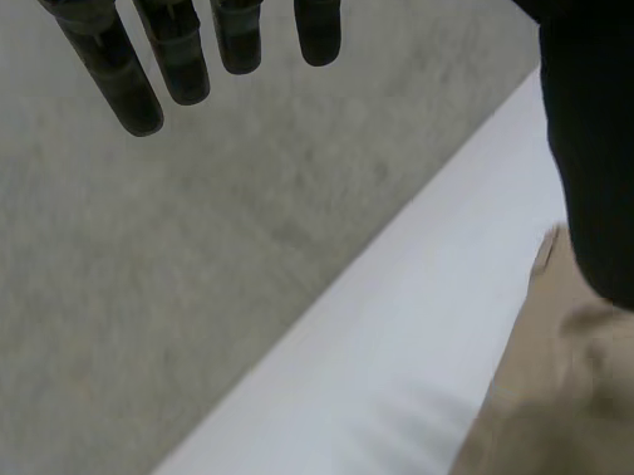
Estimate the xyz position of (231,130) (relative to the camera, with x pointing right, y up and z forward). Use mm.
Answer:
(-122, 154, 712)

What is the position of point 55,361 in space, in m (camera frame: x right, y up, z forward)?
(-0.333, -0.158, 0.634)

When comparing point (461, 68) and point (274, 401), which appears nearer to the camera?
point (274, 401)

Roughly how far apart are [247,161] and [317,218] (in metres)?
0.13

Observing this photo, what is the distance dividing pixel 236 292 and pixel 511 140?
0.47 metres

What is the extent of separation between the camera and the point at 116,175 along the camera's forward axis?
66.1cm

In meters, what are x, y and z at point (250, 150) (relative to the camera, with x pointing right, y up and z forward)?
(-0.096, 0.127, 0.721)

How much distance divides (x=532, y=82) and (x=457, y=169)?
0.25 metres

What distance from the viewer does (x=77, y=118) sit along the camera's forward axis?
0.65 meters

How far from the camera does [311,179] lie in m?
0.75

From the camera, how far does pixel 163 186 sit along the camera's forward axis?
0.68 metres

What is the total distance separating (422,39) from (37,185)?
0.62 meters

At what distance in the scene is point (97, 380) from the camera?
0.65m

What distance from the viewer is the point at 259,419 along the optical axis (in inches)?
23.36

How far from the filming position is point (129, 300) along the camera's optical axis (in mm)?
664

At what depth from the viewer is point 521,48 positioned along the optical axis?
890 millimetres

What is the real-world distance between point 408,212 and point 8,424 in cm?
61.2

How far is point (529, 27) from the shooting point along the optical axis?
90.0cm

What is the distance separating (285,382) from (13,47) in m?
0.54
